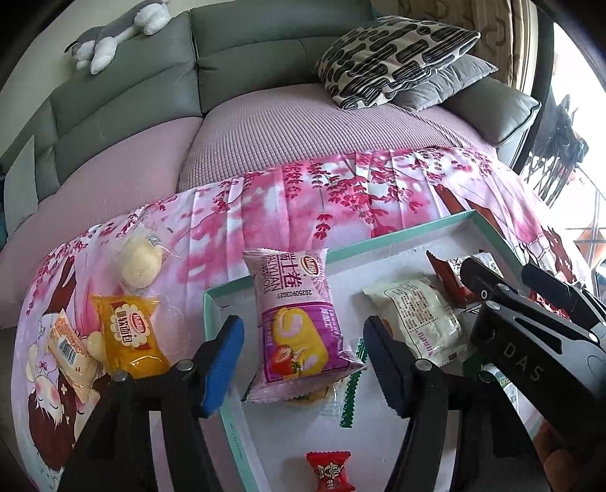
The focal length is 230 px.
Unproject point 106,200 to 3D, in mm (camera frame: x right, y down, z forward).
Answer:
(-412, -127, 351)

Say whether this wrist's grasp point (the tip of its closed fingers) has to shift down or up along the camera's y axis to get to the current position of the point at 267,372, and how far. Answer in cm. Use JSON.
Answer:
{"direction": "down", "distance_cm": 2.3}

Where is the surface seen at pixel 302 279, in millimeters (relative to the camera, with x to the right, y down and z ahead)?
(0, 11, 139)

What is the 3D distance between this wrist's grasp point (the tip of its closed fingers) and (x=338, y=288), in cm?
7.2

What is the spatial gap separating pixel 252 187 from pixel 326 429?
27.6cm

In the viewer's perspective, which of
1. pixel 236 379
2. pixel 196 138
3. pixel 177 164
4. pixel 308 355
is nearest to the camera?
pixel 308 355

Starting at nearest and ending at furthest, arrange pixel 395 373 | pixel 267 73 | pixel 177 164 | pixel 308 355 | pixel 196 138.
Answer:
pixel 395 373, pixel 308 355, pixel 177 164, pixel 196 138, pixel 267 73

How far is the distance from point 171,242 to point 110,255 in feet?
0.34

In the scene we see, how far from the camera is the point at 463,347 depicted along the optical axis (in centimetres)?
14.1

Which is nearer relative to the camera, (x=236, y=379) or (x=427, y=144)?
(x=236, y=379)

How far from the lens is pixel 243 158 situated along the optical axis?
13.87 inches

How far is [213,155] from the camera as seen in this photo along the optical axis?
376 mm

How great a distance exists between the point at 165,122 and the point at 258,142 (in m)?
0.57

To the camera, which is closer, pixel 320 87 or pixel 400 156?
pixel 400 156

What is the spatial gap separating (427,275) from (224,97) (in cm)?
84.5

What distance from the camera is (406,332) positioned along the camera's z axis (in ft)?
0.49

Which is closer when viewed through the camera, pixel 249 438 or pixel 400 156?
pixel 249 438

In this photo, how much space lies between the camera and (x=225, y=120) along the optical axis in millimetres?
474

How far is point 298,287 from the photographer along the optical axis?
0.443 ft

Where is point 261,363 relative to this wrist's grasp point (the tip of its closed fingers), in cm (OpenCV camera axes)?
(-2.1, 1.9, -1.7)

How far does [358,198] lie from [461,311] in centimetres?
16.9

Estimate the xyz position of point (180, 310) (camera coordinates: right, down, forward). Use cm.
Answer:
(-11.5, 4.7, 19.6)

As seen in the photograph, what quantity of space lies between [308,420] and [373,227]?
19.2cm

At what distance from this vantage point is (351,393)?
12.9 centimetres

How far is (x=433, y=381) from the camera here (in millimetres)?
63

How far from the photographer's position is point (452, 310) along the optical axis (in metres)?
0.16

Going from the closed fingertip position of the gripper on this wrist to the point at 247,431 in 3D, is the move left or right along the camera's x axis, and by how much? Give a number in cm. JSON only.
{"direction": "left", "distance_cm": 3.9}
